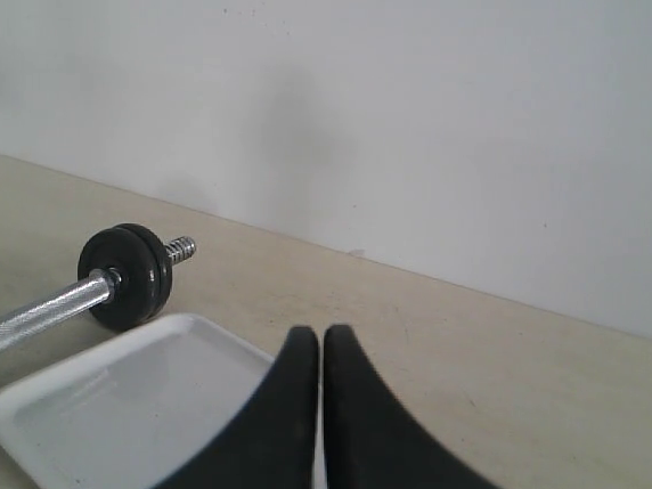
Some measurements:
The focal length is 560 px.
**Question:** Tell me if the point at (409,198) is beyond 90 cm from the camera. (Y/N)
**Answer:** N.

